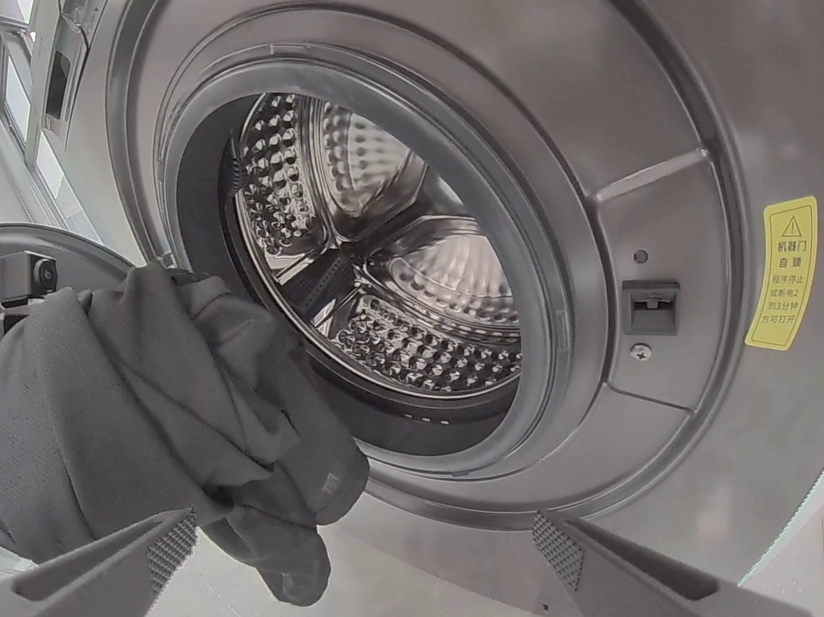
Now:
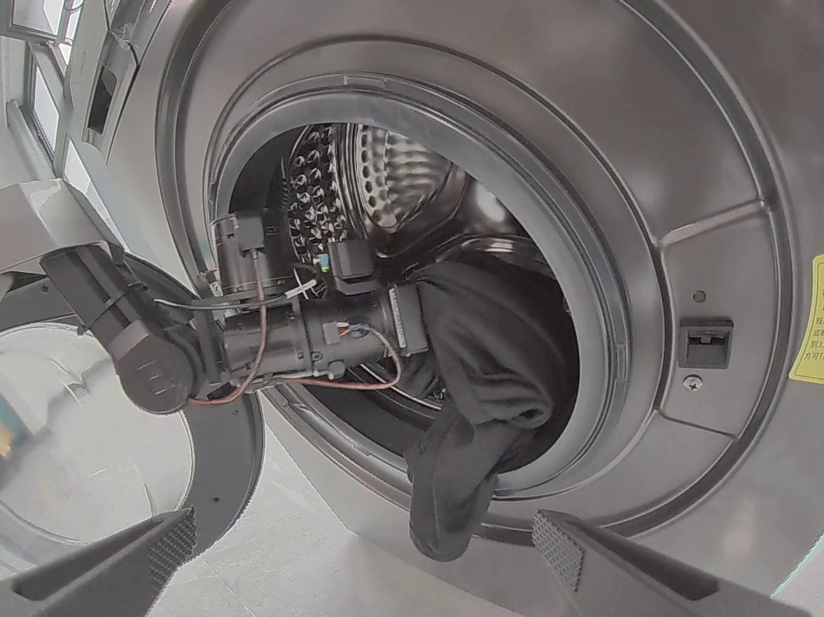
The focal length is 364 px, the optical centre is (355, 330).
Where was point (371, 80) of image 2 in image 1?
[297, 49]
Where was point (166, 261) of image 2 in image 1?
[124, 245]
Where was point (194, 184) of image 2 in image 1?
[147, 166]
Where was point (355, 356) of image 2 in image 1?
moved
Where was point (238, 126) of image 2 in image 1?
[180, 103]
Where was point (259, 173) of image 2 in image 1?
[208, 152]
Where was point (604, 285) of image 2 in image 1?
[538, 248]
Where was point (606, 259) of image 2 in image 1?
[538, 220]
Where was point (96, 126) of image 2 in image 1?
[54, 112]
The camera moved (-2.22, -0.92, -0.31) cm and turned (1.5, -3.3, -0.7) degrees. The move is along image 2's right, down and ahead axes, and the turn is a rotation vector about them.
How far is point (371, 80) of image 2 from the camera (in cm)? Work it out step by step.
In image 1: (297, 49)
Lens distortion: too large to triangulate
Estimated depth: about 13.6 cm
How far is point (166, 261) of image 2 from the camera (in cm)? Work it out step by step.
In image 1: (124, 245)
Lens distortion: too large to triangulate
Estimated depth: about 39.5 cm
